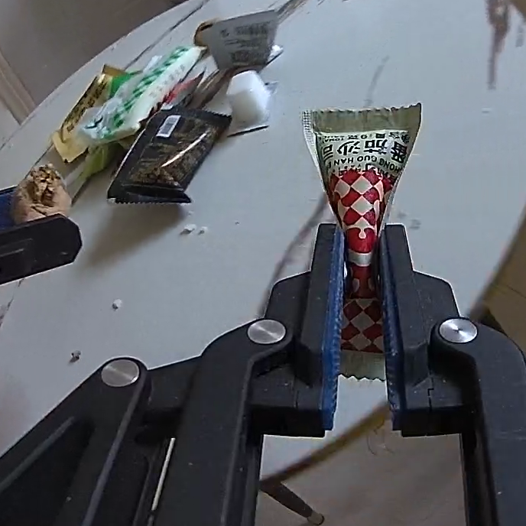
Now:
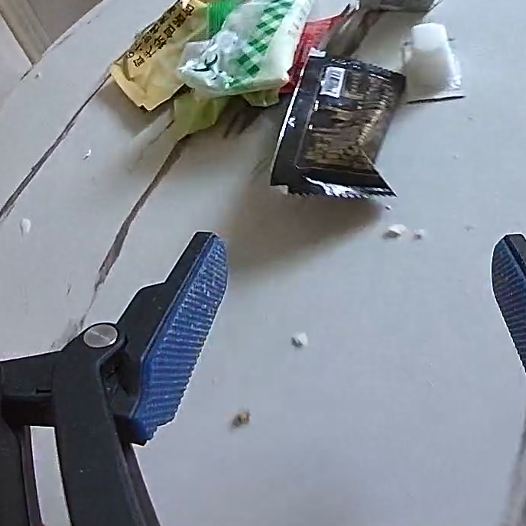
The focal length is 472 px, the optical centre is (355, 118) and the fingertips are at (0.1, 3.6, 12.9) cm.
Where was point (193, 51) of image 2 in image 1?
[89, 114]
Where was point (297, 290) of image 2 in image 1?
[124, 272]
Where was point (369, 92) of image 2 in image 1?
[192, 130]
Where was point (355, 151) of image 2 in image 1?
[159, 172]
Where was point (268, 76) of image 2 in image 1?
[125, 126]
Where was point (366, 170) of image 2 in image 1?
[166, 185]
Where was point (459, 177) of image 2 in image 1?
[242, 187]
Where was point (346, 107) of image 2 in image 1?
[171, 143]
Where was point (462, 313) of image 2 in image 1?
[218, 281]
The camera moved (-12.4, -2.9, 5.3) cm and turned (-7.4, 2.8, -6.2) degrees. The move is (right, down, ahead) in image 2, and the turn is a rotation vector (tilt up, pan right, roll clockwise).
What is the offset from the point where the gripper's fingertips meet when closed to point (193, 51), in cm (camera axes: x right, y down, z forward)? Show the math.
In image 1: (89, 114)
Lens distortion: too large to triangulate
Depth by eye ~ 25.6 cm
Right of the camera ~ -9.2 cm
Down from the camera ~ -3.8 cm
Offset = (right, down, depth) - fingertips = (-9.2, -3.8, 25.6) - (0.1, 3.6, 12.9) = (-9.3, -7.4, 12.7) cm
Between the fingers? no
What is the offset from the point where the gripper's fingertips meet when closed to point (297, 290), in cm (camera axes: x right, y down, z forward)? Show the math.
In image 1: (124, 272)
Lens distortion: too large to triangulate
Depth by eye ~ 18.1 cm
Right of the camera ~ -2.3 cm
Down from the camera ~ 7.0 cm
Offset = (right, down, depth) - fingertips = (-2.3, 7.0, 18.1) - (0.1, 3.6, 12.9) = (-2.4, 3.4, 5.2) cm
Between the fingers? no
